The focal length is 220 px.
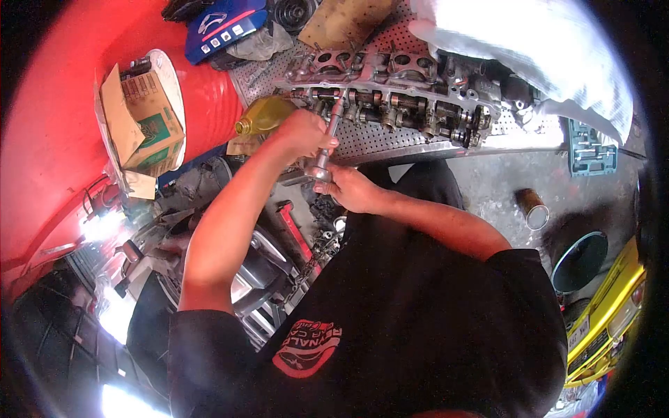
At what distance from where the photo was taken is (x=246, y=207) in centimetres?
26.2

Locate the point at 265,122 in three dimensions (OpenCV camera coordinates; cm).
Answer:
(-15.7, -24.6, 51.0)

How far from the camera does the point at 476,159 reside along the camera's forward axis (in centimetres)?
93.2

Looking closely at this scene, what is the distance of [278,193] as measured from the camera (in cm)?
181.4

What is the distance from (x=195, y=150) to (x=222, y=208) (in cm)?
68.4

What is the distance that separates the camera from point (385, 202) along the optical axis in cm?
34.9

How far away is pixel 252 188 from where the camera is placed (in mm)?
265

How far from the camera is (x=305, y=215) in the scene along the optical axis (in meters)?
1.78

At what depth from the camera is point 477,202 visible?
106.1 centimetres

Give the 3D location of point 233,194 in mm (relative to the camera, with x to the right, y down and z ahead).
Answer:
(-118, -27, 257)

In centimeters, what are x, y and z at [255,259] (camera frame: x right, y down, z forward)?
(-45.6, 28.8, 134.7)

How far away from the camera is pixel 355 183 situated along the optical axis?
0.36m

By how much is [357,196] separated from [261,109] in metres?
0.36

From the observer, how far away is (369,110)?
1.458 ft
